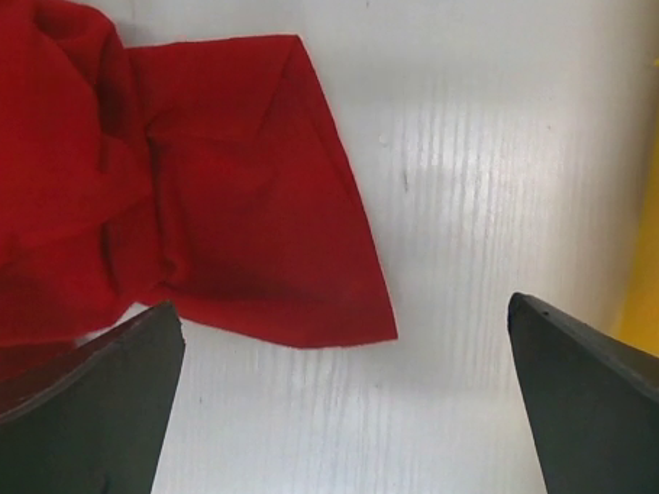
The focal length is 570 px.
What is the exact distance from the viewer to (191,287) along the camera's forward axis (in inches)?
8.87

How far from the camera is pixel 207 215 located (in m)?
0.221

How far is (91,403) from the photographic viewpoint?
0.324 ft

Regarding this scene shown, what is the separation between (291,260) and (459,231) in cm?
6.7

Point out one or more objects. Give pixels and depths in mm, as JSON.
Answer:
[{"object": "sleeve", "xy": [255, 191], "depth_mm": 220}]

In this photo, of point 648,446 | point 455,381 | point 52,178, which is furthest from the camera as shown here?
point 455,381

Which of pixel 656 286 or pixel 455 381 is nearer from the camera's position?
pixel 656 286

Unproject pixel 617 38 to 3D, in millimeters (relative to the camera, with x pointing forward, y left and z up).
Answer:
(206, -108, 78)

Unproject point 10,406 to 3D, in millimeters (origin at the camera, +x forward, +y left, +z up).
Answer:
(83, 46, -23)

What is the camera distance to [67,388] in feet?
0.300

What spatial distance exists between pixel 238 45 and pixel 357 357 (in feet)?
0.424

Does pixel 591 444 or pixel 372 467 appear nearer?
pixel 591 444

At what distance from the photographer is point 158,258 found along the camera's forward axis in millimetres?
218

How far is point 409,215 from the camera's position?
220 millimetres

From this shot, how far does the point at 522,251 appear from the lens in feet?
0.722

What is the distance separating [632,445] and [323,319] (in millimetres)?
150

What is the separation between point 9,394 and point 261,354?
14.5 centimetres

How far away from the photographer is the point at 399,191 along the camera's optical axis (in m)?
0.218
